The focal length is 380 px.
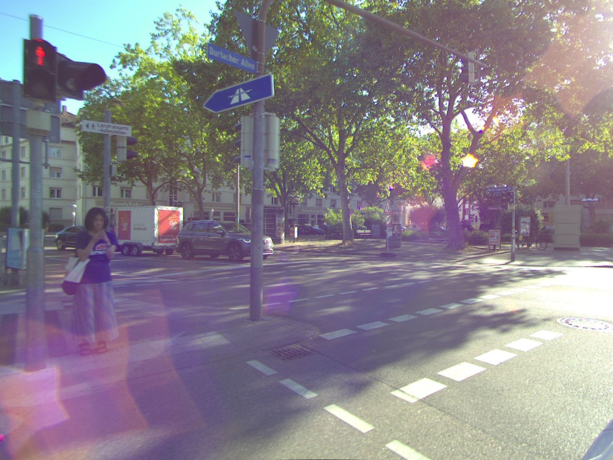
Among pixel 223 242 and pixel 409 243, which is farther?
pixel 409 243

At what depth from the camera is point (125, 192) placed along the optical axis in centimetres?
5760

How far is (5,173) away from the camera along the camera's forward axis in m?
63.9

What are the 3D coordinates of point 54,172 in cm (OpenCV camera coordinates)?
(-3848, -845, 5987)

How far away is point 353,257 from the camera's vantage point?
1822cm

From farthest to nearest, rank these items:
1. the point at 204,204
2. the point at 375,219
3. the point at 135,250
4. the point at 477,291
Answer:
the point at 204,204 → the point at 375,219 → the point at 135,250 → the point at 477,291

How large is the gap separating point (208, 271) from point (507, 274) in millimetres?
9052

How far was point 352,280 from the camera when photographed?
1003cm

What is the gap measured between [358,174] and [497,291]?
2895cm

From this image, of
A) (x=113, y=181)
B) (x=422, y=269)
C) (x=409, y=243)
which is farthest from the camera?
(x=113, y=181)

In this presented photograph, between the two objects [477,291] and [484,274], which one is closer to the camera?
[477,291]

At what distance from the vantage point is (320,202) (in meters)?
78.0

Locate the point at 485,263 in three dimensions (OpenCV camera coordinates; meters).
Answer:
(7.35, 1.31, 15.33)

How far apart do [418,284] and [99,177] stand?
129ft

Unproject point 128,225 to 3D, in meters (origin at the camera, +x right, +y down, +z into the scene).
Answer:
(-8.71, -0.22, 19.07)

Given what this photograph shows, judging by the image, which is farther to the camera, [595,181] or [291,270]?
[595,181]

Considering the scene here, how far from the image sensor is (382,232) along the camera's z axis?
129ft

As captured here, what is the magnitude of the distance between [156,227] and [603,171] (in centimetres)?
4987

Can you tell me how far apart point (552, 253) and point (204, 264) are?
55.4ft

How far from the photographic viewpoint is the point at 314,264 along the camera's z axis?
13972 mm

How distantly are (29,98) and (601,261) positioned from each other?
1918cm

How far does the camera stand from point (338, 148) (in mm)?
27947

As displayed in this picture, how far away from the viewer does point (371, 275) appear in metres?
11.0
